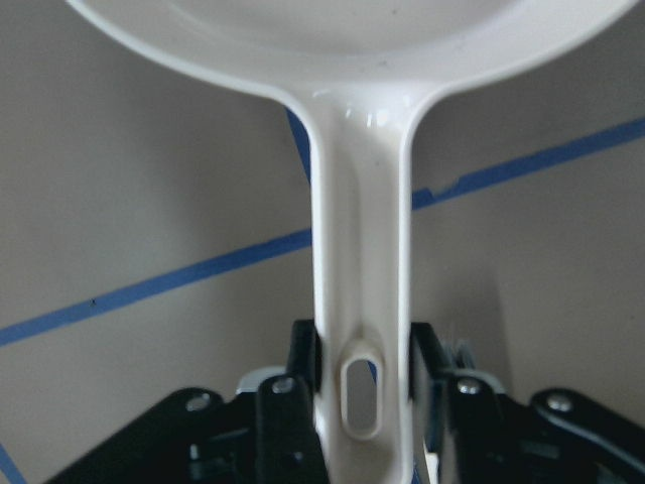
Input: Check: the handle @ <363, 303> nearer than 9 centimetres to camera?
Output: No
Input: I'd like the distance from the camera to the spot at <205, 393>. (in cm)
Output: 10.5 centimetres
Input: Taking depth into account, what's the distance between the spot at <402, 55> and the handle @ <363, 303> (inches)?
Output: 3.7 inches
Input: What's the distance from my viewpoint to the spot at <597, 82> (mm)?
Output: 237 millimetres
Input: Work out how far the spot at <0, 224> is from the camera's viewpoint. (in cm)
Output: 24.7 centimetres
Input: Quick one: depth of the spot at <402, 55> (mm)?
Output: 176 millimetres
